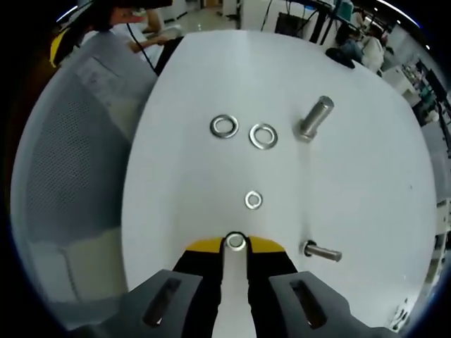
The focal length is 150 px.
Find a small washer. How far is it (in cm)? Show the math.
Location: (223, 117)
Edge pixels: (210, 126), (238, 126)
Apparent span = 238 - 210 = 28 px
Real span ≈ 3.5 cm
Depth = focal length · real span / apparent span = 150 · 3.5 / 28 = 18.8 cm
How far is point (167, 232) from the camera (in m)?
0.14
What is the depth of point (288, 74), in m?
0.21
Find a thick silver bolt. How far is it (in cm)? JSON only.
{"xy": [323, 107], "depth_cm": 11.8}
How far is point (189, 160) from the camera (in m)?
0.17
